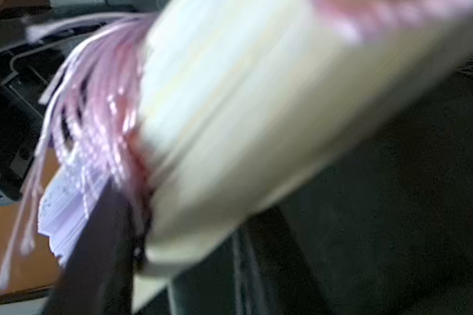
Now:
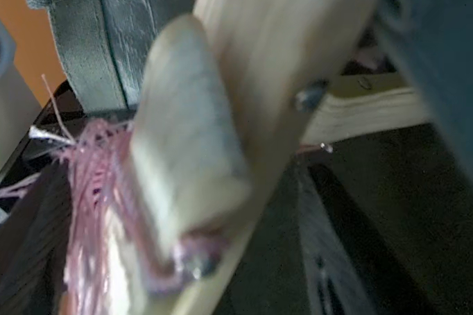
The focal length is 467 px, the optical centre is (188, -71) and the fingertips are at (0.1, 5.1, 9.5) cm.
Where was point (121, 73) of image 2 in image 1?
out of view
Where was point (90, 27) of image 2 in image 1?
out of view
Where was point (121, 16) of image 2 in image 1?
out of view
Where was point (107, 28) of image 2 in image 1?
out of view
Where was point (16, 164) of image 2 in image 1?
out of view
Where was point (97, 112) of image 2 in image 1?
[68, 6]
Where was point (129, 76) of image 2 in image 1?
out of view
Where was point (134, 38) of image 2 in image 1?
out of view
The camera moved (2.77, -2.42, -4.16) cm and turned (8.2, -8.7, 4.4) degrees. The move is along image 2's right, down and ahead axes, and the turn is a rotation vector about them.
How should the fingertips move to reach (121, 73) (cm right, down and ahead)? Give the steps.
Same point in image 1: out of view, so can't triangulate
Estimated depth ≈ 25.6 cm
Right of the camera ≈ -3.7 cm
Down from the camera ≈ 7.4 cm
From the fingertips = (right, down, depth) - fingertips = (-3.7, 7.4, 25.6) - (0.1, 5.1, 9.5) = (-3.8, 2.3, 16.1) cm
Between the fingers? no
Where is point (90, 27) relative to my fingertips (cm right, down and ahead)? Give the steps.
Same point in image 1: out of view, so can't triangulate
Estimated depth ≈ 25.0 cm
Right of the camera ≈ -5.3 cm
Down from the camera ≈ 4.9 cm
From the fingertips = (right, down, depth) - fingertips = (-5.3, 4.9, 25.0) - (0.1, 5.1, 9.5) = (-5.4, -0.2, 15.5) cm
Between the fingers? no
